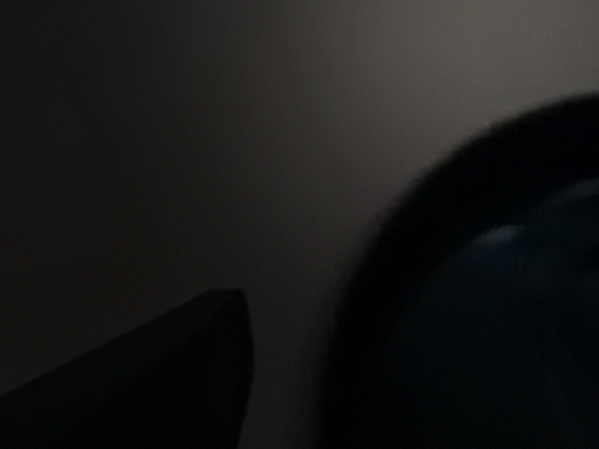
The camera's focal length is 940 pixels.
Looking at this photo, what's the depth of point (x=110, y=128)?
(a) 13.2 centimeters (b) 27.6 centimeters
(b) 27.6 centimeters
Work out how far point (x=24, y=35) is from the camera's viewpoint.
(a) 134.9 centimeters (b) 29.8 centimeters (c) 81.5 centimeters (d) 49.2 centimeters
(b) 29.8 centimeters
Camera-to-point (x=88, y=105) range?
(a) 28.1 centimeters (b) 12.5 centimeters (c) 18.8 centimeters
(a) 28.1 centimeters
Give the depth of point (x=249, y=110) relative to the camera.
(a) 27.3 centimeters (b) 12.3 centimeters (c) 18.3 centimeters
(a) 27.3 centimeters
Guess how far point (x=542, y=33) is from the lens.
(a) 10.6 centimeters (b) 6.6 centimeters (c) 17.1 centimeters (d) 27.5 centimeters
(d) 27.5 centimeters
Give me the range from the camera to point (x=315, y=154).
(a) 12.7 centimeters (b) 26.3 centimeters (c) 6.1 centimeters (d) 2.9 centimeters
(b) 26.3 centimeters
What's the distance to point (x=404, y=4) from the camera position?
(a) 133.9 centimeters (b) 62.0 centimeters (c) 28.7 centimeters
(c) 28.7 centimeters
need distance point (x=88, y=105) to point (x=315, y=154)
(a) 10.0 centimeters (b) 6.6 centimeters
(b) 6.6 centimeters
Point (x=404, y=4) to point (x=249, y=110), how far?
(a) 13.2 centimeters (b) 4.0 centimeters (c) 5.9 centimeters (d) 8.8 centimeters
(c) 5.9 centimeters
